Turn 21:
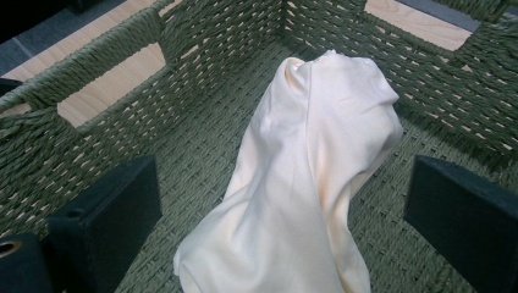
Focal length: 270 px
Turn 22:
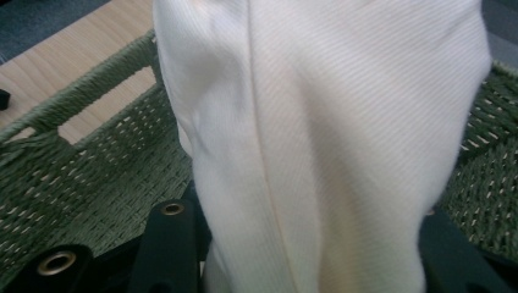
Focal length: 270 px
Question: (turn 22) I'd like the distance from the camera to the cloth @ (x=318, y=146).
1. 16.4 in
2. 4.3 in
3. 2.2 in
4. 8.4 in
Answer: 3

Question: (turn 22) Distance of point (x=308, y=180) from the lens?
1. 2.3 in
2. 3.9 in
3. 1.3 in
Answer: 1

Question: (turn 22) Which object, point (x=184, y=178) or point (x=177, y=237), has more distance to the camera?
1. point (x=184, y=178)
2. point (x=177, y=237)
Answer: 1

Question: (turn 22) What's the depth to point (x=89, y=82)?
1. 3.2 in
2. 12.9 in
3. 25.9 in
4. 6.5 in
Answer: 4

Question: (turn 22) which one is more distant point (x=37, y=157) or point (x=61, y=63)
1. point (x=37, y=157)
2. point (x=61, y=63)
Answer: 2

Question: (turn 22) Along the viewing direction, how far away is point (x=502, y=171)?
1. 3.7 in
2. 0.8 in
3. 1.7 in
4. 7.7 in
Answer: 4

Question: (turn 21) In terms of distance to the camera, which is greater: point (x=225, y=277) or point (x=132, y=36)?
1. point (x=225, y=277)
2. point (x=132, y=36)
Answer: 2

